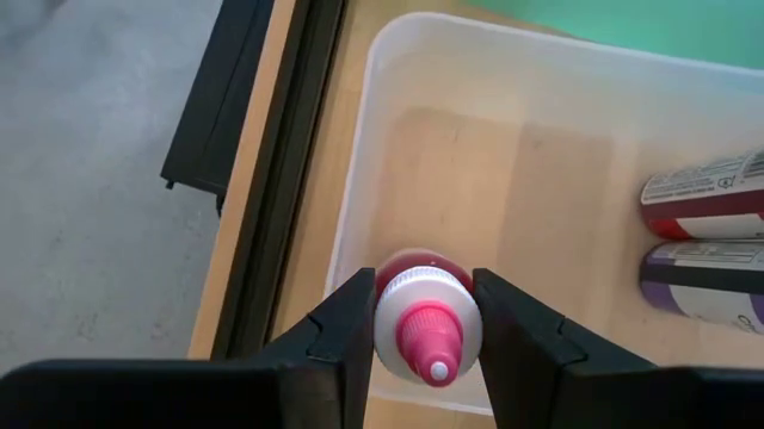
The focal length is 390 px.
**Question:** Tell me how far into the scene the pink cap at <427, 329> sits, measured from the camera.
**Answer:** 8.3 cm.

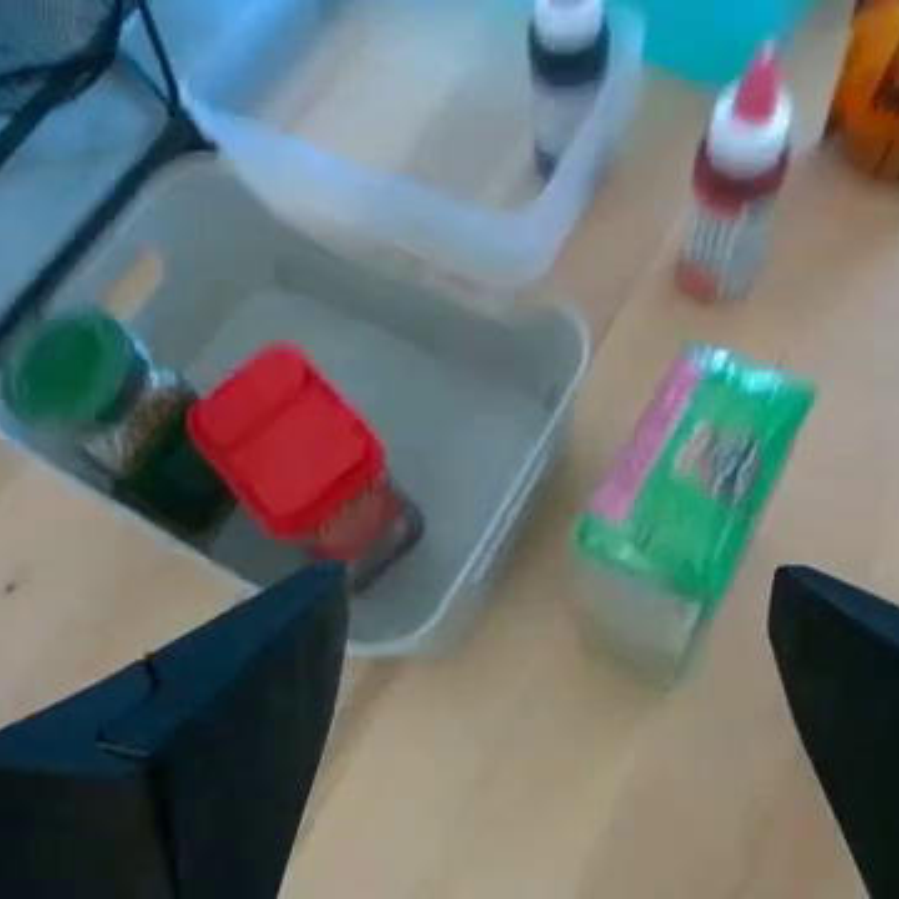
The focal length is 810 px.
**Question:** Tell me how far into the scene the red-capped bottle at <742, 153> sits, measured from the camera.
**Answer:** 28.7 cm.

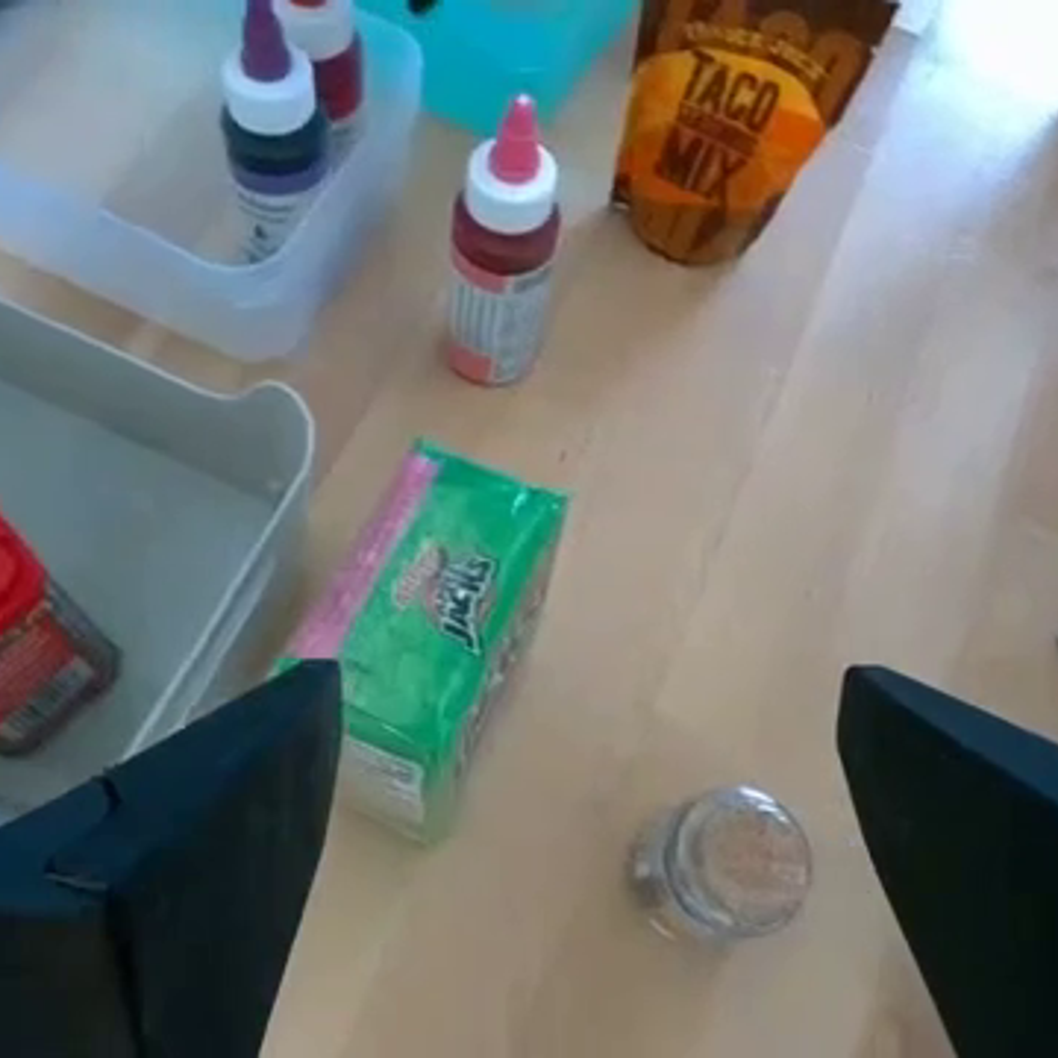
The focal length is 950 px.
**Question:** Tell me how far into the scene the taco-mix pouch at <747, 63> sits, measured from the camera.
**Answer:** 32.3 cm.

